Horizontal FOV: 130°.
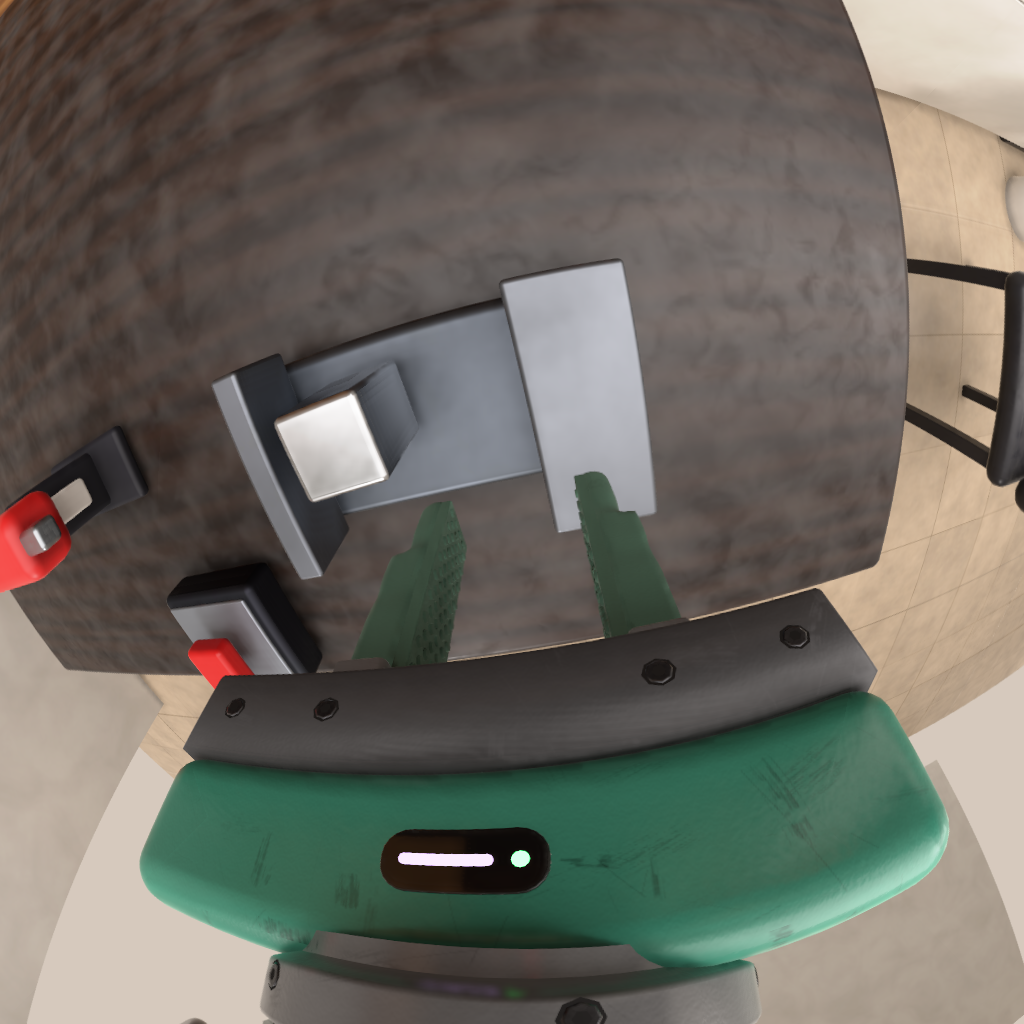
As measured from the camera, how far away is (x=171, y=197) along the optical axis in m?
0.218

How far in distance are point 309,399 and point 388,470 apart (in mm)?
62

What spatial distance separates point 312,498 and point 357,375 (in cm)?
7.7

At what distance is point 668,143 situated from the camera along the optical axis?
0.702ft

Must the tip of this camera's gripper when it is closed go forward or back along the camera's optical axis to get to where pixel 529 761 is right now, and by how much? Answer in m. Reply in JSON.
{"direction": "back", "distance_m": 0.103}

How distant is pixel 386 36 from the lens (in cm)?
17.3

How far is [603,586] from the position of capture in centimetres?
9.4

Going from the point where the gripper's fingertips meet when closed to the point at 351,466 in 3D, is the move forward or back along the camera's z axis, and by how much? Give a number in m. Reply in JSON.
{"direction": "forward", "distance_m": 0.060}

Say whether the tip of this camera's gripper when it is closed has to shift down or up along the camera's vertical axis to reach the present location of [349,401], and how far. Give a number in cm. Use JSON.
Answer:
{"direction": "up", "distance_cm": 5.2}

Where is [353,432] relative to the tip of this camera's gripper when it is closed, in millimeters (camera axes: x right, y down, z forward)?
(-78, -38, 51)

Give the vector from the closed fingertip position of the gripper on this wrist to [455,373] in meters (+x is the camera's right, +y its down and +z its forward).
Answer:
(-0.037, -0.086, 0.115)

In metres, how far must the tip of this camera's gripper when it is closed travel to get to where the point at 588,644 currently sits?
0.091

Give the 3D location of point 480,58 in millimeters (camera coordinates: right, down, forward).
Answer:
(-20, -294, 186)

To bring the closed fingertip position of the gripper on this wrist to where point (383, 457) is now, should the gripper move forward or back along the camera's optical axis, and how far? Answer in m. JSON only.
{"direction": "forward", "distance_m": 0.062}

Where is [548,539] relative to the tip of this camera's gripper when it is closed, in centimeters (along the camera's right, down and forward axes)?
(2.7, 2.2, 20.9)

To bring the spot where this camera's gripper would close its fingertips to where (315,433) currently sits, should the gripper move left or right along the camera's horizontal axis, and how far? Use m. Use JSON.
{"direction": "left", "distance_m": 0.098}

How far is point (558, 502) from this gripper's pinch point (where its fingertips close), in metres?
0.094

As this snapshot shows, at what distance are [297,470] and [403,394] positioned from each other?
8.4 cm

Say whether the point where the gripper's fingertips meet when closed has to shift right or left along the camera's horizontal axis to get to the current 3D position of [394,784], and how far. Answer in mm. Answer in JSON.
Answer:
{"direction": "left", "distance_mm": 17}

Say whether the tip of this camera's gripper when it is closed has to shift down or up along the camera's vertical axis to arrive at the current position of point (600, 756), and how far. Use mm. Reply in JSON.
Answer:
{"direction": "down", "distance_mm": 30}
